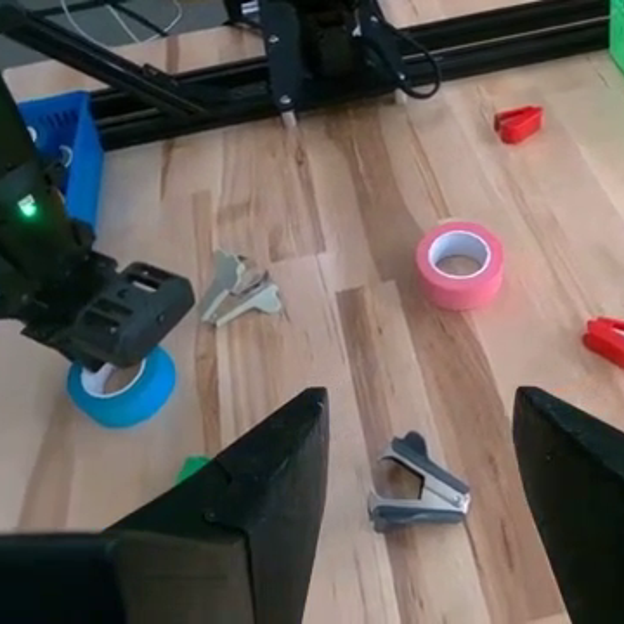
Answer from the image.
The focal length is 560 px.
**With the pink tape roll at (x=463, y=240) as the reference, is the blue tape roll at (x=120, y=408) to its left or right in the image?**
Left.

**If the robot picked up the blue tape roll at (x=120, y=408) and carried it over to the pink tape roll at (x=463, y=240), would it move up or down in the image?**
Up.

**Does a 270 millimetres forward stroke of the gripper leave the fingertips short of the blue tape roll at (x=120, y=408)? (yes/no)**
No.

